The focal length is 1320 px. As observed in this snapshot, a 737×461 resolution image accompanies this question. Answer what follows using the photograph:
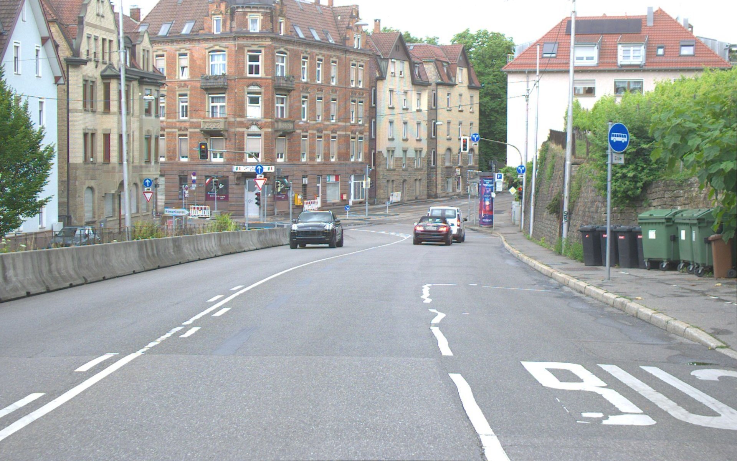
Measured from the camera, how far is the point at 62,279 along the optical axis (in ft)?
84.7

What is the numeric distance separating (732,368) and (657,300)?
8.03 m

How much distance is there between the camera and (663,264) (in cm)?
3193

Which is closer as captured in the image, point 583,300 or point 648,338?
point 648,338

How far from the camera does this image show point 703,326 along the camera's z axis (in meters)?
16.9

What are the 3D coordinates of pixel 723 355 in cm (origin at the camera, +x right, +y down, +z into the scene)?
(402, 145, 1479)

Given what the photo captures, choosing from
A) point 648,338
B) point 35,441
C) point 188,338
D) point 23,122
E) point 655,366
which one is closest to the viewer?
point 35,441

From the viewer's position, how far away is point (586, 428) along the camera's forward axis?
30.2 feet

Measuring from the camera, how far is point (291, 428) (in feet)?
29.3

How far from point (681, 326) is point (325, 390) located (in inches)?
330

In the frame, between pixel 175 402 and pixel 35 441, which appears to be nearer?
pixel 35 441

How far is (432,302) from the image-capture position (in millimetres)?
21478

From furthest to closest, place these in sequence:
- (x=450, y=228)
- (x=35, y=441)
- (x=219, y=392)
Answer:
(x=450, y=228)
(x=219, y=392)
(x=35, y=441)

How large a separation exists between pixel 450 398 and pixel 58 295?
1516cm

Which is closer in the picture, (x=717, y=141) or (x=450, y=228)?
(x=717, y=141)

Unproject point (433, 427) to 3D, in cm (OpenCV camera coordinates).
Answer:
(47, 138, 909)

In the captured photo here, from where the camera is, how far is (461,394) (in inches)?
424

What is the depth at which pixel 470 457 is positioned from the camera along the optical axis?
8013 millimetres

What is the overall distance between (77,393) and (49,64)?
66283mm

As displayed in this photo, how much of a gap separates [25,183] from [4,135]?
8.68ft

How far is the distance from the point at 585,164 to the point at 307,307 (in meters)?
30.5

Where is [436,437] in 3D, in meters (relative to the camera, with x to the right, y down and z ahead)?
(0.47, 1.40, 8.74)

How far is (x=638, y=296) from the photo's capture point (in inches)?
868
